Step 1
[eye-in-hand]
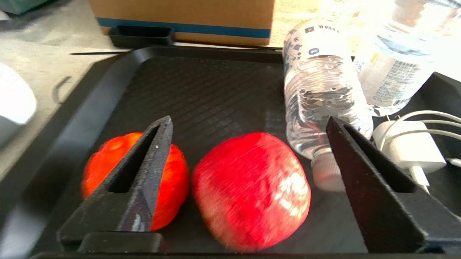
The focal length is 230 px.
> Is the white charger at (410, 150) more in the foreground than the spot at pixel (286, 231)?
no
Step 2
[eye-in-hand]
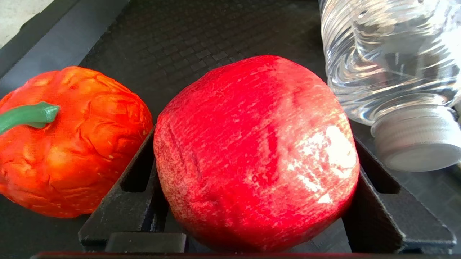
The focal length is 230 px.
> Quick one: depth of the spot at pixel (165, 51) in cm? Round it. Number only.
21
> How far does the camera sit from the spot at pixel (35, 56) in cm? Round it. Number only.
18
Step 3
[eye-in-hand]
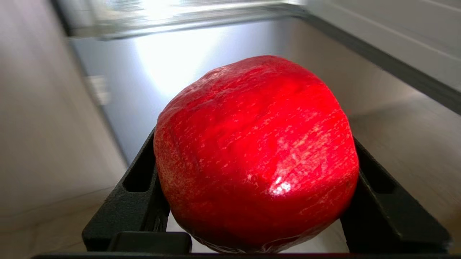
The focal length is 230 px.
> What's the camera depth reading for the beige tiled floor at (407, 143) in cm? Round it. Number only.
137
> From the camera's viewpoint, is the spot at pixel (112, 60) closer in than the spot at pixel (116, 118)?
yes
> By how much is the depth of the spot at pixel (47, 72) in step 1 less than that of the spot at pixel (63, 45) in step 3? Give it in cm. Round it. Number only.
27
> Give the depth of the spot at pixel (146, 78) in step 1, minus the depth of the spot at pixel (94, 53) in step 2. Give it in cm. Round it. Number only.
10
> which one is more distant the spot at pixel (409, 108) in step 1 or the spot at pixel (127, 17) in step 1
spot at pixel (127, 17) in step 1
